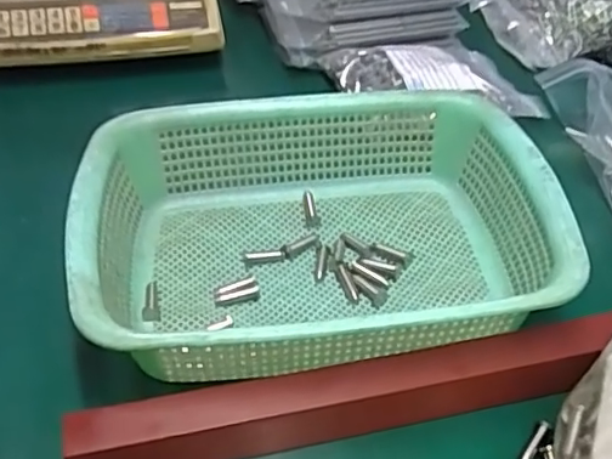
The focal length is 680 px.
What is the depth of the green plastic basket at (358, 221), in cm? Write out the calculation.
Opposite edges: (64, 263), (576, 217)
Actual size ≈ 34.2 cm
Size in pixels = sqrt((576 - 64)^2 + (263 - 217)^2) = 514 px
Depth = focal length * actual size / size in pixels = 680 * 34.2 / 514 = 45.2 cm
